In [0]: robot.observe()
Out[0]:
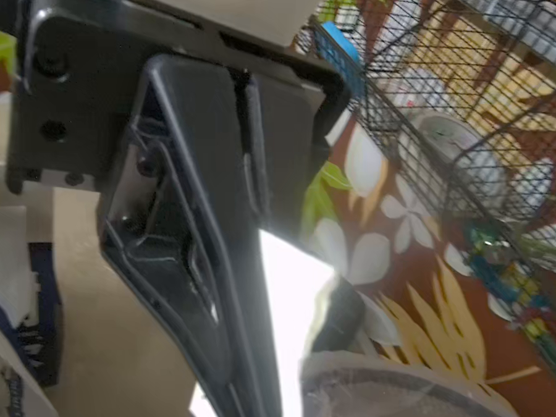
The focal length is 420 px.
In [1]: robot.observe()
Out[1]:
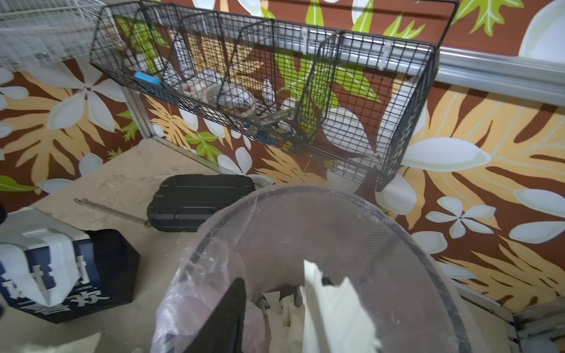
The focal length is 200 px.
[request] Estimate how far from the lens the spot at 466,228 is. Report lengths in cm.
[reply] around 36.9 cm
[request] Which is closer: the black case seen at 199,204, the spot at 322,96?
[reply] the spot at 322,96
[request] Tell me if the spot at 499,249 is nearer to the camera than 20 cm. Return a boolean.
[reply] false
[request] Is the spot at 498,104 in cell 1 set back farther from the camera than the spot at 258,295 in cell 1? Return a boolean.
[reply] false
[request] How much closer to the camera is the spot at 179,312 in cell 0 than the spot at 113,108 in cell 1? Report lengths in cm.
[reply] 58.6 cm
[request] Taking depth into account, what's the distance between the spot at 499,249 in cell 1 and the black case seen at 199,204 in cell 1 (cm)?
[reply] around 61.0 cm
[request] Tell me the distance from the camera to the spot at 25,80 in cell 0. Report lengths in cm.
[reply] around 9.3 cm
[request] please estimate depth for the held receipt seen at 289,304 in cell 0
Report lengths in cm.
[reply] around 8.3 cm
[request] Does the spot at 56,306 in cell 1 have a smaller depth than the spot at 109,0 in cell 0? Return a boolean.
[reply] false
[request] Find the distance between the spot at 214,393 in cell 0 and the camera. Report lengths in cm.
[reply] around 8.8 cm
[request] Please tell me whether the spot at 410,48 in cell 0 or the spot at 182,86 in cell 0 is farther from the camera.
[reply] the spot at 410,48 in cell 0
